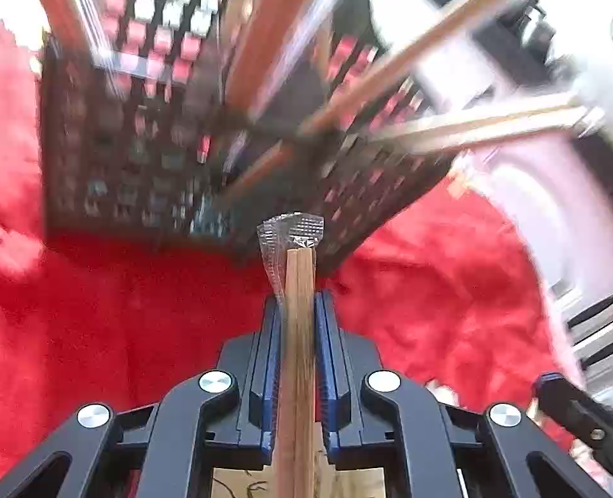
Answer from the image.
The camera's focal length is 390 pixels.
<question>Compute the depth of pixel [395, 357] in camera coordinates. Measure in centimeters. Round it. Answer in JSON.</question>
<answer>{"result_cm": 24}</answer>
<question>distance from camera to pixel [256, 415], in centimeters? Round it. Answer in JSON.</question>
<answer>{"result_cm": 8}</answer>
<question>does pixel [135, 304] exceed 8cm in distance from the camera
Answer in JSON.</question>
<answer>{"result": true}</answer>
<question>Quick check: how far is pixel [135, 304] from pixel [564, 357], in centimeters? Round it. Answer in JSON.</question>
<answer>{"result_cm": 45}</answer>
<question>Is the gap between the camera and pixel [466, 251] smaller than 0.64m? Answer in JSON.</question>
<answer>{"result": true}</answer>
